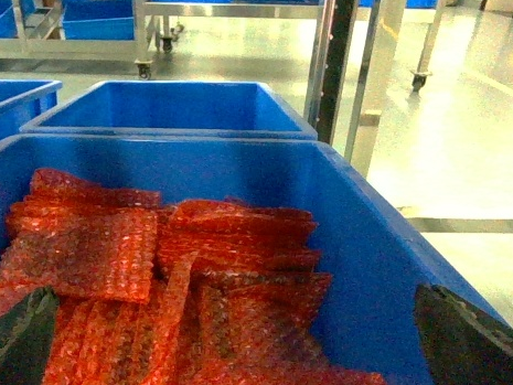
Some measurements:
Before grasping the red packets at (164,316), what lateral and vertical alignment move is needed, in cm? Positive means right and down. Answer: -3.1, 15.8
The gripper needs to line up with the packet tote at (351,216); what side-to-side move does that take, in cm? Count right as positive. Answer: 11.0
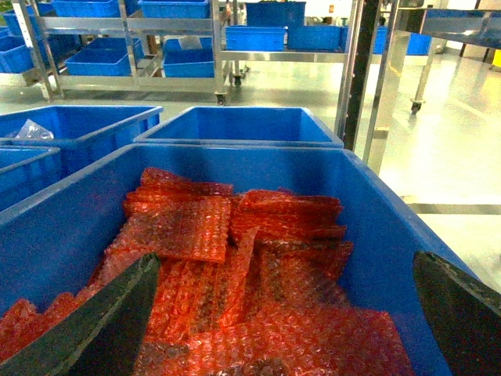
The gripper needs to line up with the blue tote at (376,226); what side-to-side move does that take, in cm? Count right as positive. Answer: 10.9
